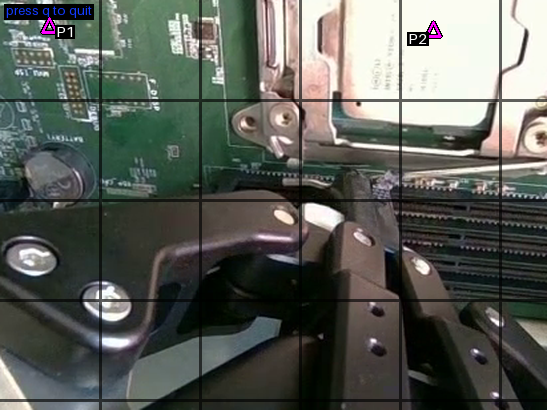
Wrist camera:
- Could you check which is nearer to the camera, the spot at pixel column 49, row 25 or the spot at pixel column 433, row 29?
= spot at pixel column 433, row 29
